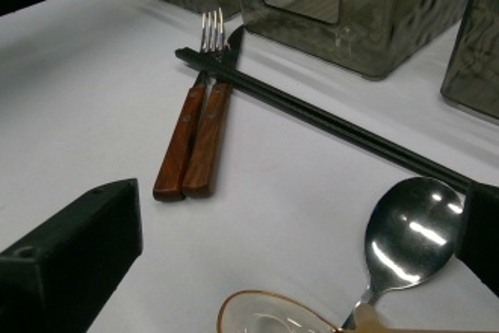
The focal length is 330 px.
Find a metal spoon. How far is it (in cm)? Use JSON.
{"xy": [407, 236], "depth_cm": 13.7}
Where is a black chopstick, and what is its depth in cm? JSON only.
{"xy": [322, 120], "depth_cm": 20.1}
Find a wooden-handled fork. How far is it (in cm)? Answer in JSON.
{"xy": [188, 126], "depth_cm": 20.9}
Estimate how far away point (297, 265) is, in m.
0.15
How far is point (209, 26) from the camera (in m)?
0.30
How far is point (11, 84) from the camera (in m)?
0.31
